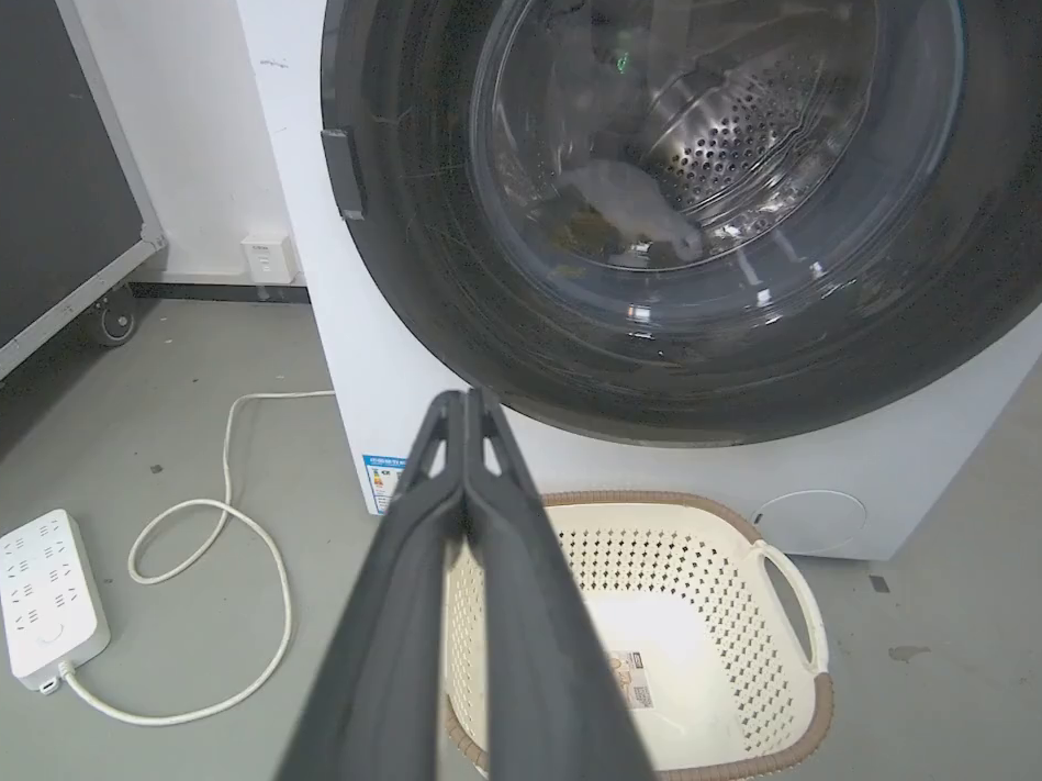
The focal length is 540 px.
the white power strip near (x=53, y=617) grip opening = 4 inches
